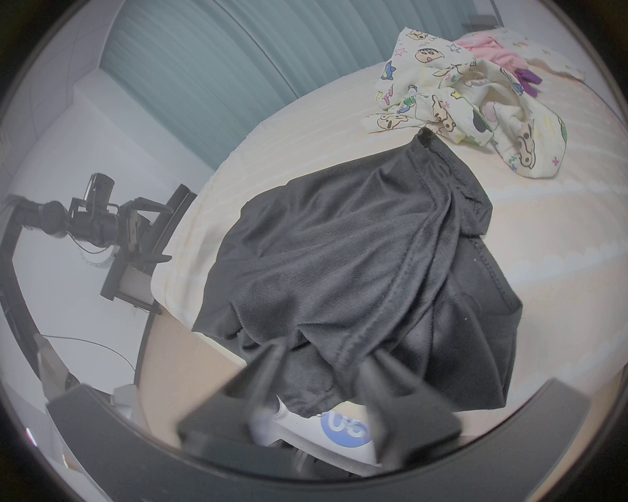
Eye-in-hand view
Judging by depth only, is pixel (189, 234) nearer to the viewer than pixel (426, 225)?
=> no
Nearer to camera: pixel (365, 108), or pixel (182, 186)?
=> pixel (365, 108)
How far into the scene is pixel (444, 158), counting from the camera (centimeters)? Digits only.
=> 12.4
